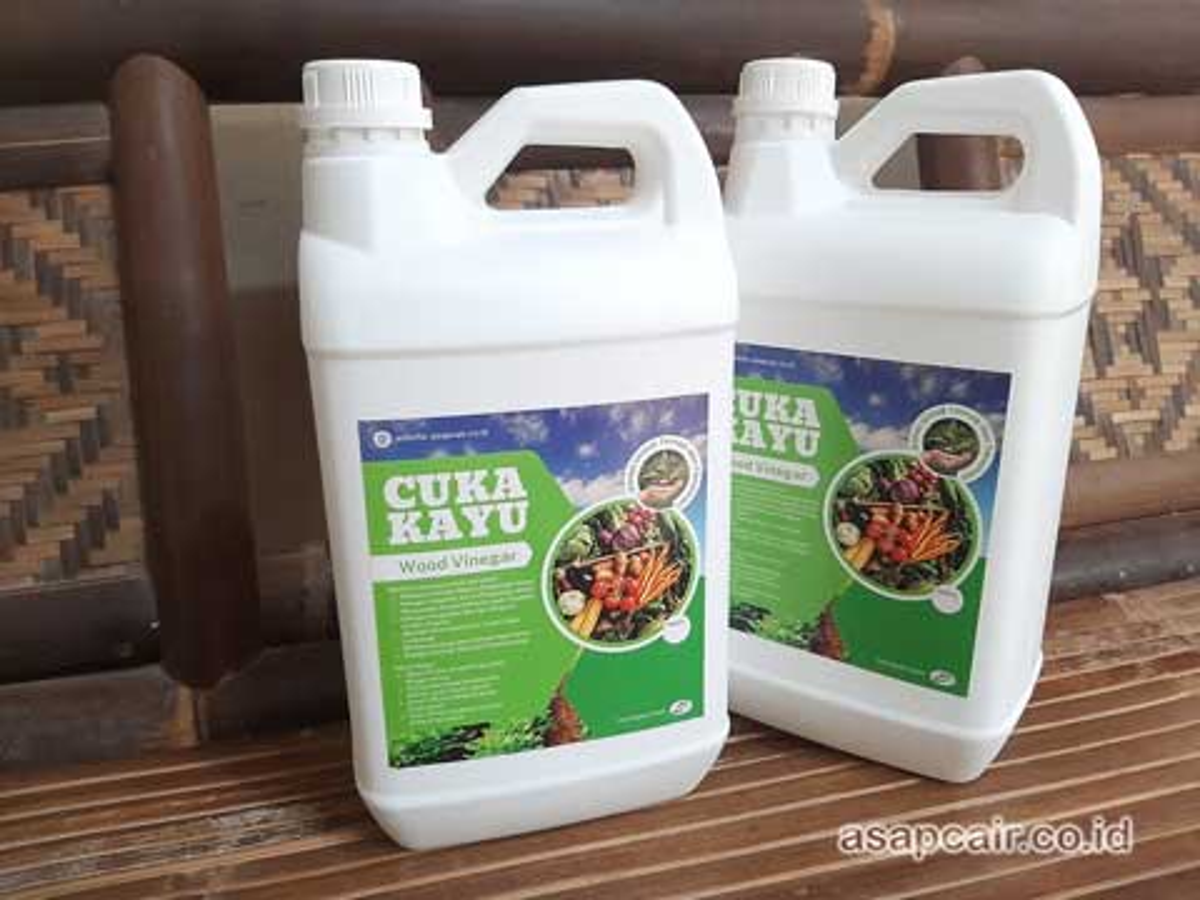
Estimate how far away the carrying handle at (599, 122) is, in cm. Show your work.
Edges: (443, 158), (712, 160)
Actual size: about 11.2 cm
Size in pixels = sqrt((712 - 443)^2 + (160 - 158)^2) = 269 px
Focal length: about 940 px
Distance from the camera = focal length * actual size / size in pixels = 940 * 11.2 / 269 = 39.1 cm
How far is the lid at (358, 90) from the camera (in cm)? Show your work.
Edges: (302, 108), (431, 110)
Actual size: about 5.0 cm
Size in pixels = sqrt((431 - 302)^2 + (110 - 108)^2) = 129 px
Distance from the camera = focal length * actual size / size in pixels = 940 * 5.0 / 129 = 36.4 cm
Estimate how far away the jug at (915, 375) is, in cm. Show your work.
Edges: (938, 76), (897, 769)
Actual size: about 35.3 cm
Size in pixels = sqrt((938 - 897)^2 + (769 - 76)^2) = 694 px
Distance from the camera = focal length * actual size / size in pixels = 940 * 35.3 / 694 = 47.8 cm
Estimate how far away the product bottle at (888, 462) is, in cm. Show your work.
Edges: (934, 76), (893, 767)
Actual size: about 35.2 cm
Size in pixels = sqrt((934 - 893)^2 + (767 - 76)^2) = 692 px
Distance from the camera = focal length * actual size / size in pixels = 940 * 35.2 / 692 = 47.8 cm
